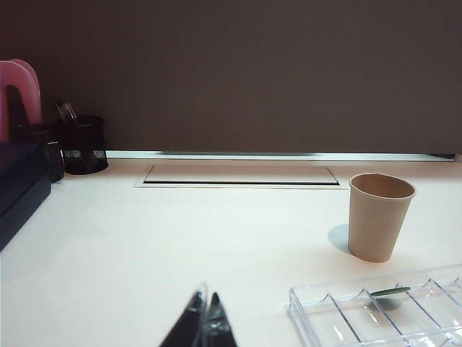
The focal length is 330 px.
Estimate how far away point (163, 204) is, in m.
0.529
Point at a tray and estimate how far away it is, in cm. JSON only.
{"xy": [310, 306], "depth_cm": 32.8}
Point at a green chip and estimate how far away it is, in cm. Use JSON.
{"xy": [390, 291], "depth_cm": 31.8}
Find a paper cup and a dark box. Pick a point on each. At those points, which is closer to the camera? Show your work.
Paper cup: at (378, 217), depth: about 37.0 cm
Dark box: at (19, 192), depth: about 44.9 cm
Depths: 37.0 < 44.9
Answer: paper cup
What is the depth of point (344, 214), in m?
0.509
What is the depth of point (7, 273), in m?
0.369
